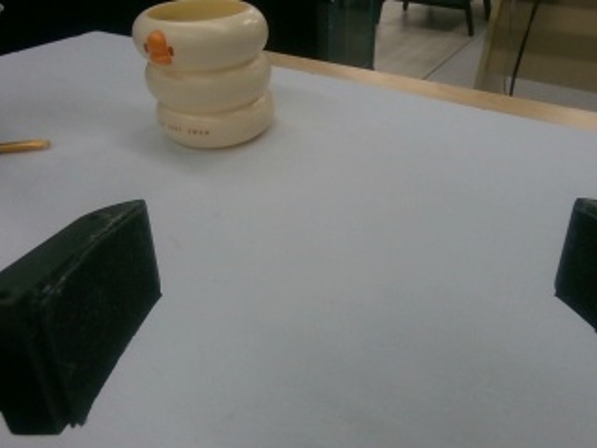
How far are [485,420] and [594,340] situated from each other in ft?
0.241

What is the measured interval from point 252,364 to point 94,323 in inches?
5.08

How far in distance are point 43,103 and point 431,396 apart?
0.469 metres

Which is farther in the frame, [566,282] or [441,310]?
[441,310]

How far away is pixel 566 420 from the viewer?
6.18 inches

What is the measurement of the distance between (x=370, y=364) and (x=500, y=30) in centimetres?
151.3

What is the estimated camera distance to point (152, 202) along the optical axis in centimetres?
29.5

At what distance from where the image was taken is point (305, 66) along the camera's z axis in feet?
1.849

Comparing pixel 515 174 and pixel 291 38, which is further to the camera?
pixel 291 38

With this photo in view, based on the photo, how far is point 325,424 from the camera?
16.5cm

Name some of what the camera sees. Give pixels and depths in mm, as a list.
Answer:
- cup (208, 71): 307 mm

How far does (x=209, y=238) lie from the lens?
0.262 m

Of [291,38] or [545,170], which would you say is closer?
[545,170]

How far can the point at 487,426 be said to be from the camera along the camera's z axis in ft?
0.521

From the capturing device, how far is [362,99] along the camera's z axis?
42.0 centimetres

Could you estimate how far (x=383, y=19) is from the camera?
135.46 inches

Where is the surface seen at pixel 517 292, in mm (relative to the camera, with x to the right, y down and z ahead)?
(119, 37, 211)

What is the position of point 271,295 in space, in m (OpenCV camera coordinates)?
(-0.014, 0.039, 0.222)
